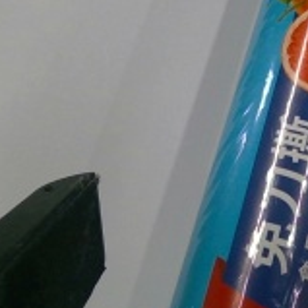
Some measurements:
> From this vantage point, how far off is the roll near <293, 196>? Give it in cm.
Roughly 12.4 centimeters.
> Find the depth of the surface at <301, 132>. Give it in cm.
Roughly 12.9 centimeters from the viewpoint.
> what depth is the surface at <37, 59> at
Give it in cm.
Depth: 24.9 centimeters.
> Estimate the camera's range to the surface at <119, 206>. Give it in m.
0.205 meters, roughly.
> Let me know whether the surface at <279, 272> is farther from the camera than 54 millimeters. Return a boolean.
True
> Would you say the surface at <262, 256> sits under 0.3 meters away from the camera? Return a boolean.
True
